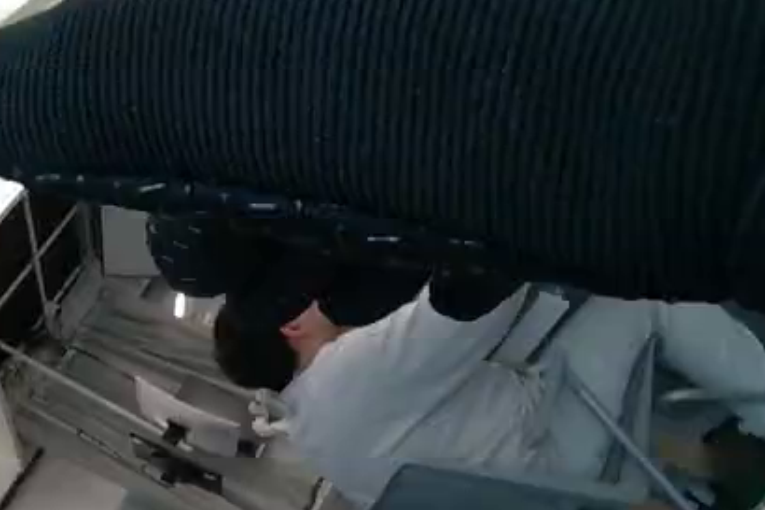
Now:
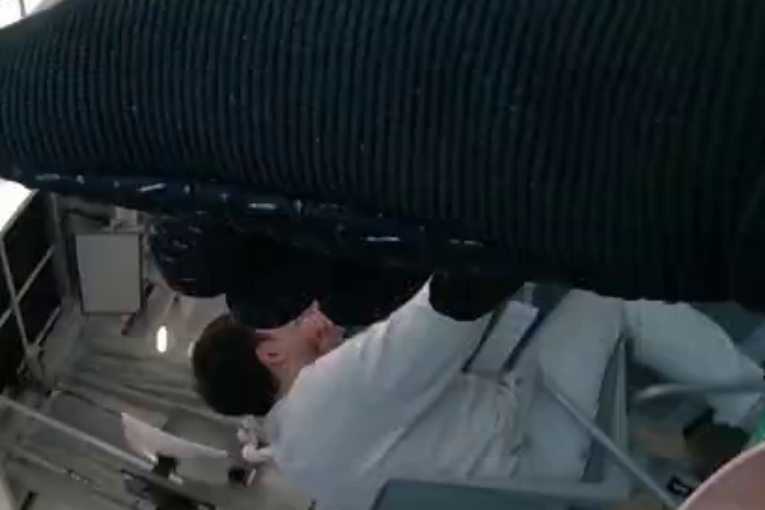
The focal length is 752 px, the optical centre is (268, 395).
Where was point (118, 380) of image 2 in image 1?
[134, 343]
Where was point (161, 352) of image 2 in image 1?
[179, 318]
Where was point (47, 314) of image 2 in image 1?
[67, 273]
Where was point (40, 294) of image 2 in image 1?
[60, 252]
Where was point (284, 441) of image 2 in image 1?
[299, 417]
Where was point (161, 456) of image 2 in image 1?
[171, 423]
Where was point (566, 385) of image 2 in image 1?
[591, 382]
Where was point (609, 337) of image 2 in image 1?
[638, 336]
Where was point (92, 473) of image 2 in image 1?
[101, 434]
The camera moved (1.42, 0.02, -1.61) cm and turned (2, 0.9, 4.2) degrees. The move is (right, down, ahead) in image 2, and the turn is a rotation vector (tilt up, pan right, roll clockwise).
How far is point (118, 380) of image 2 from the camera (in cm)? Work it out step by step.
Same point in image 1: (134, 343)
Lens distortion: small
Corrected for the turn = (134, 343) rotated by (-2, -0.9, -4.2) degrees = (120, 380)
Shift in x = 120 - 118 = 2 px, too small to triangulate
Estimated depth ≈ 528.1 cm
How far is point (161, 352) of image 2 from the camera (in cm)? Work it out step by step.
Same point in image 1: (179, 318)
Lens distortion: small
Corrected for the turn = (179, 318) rotated by (-2, -0.9, -4.2) degrees = (163, 351)
Shift in x = 163 - 161 = 2 px, too small to triangulate
Estimated depth ≈ 543.7 cm
